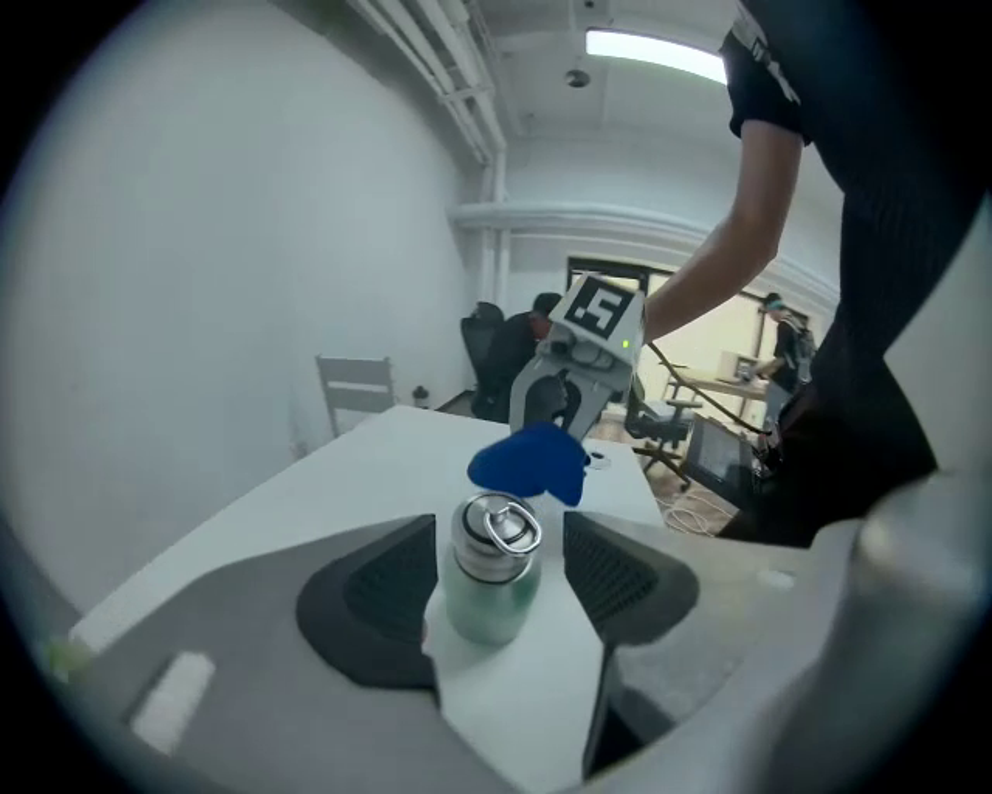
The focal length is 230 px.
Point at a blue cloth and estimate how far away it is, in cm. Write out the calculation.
Location: (538, 459)
Edges: (481, 450), (583, 468)
Span in the image = √((583 − 481)² + (468 − 450)²) = 104 px
True span ≈ 8.7 cm
Distance = focal length × true span ÷ span in the image = 230 × 8.7 ÷ 104 = 19.2 cm
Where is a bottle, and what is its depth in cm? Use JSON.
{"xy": [501, 563], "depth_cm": 12.2}
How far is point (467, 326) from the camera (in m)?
1.359
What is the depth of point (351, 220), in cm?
89.4
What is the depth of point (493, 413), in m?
1.439
